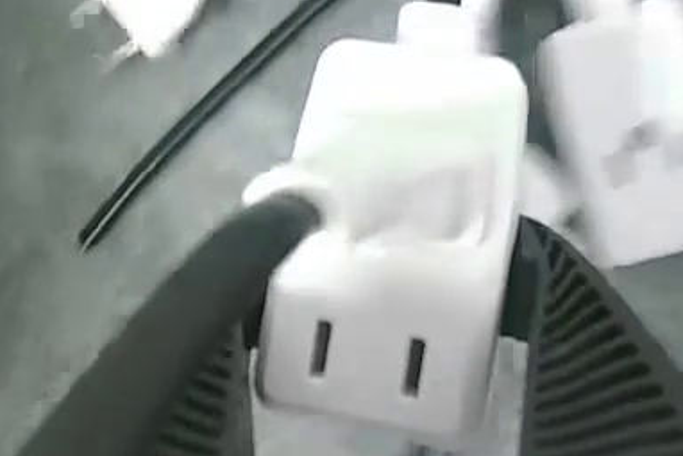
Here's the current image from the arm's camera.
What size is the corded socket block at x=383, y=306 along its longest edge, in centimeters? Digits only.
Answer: 6
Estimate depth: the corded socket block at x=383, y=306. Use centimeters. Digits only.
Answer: 10
